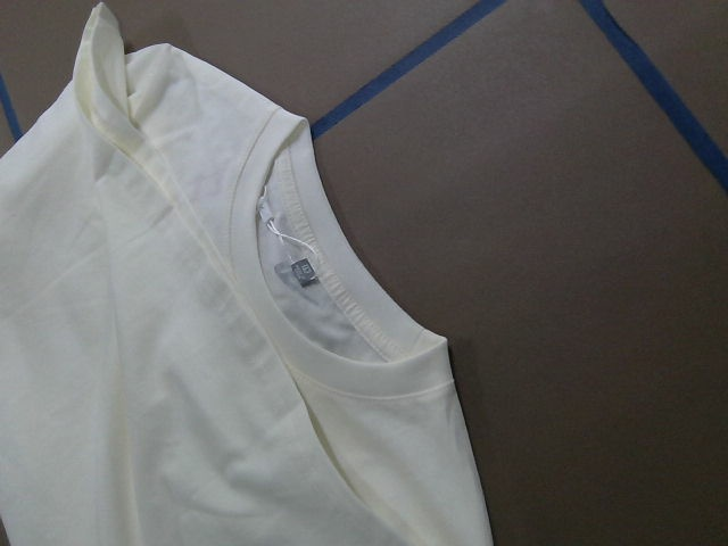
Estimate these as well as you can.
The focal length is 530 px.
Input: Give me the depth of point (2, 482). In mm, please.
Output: approximately 399 millimetres
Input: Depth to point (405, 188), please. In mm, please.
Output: approximately 311 millimetres
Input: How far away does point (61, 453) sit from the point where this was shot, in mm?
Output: approximately 382 millimetres
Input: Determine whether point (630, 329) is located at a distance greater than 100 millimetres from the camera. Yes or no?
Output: yes
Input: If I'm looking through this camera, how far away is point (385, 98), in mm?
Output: approximately 323 millimetres
